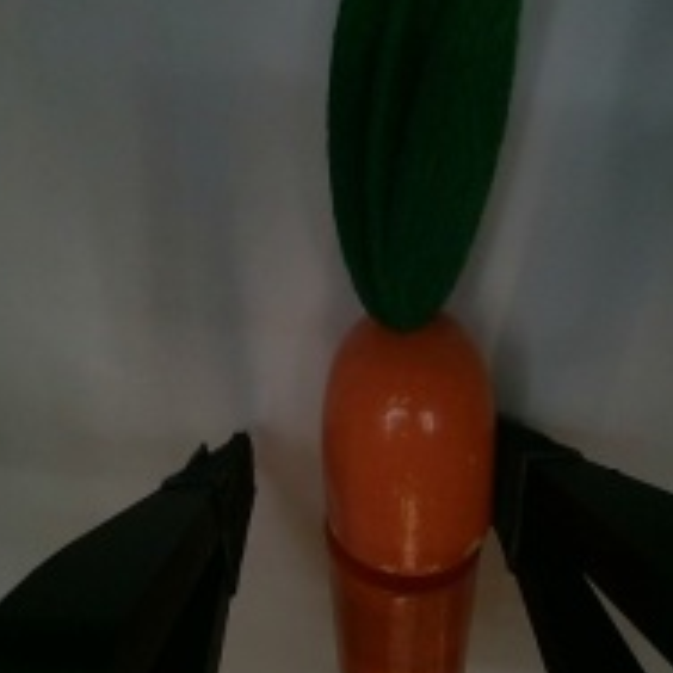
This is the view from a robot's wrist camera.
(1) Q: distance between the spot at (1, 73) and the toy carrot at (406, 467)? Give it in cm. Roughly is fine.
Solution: 12
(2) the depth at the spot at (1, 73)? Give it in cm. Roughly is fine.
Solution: 15
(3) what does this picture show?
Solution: a shiny orange toy carrot with a green leafy top sits between two dark gripper fingers against a plain pale background.
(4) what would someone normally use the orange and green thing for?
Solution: it's a toy vegetable, normally used for pretend play like play cooking.
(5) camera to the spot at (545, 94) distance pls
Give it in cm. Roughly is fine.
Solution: 12
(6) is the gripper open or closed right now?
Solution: the gripper is open, with a gap between its two dark fingers.
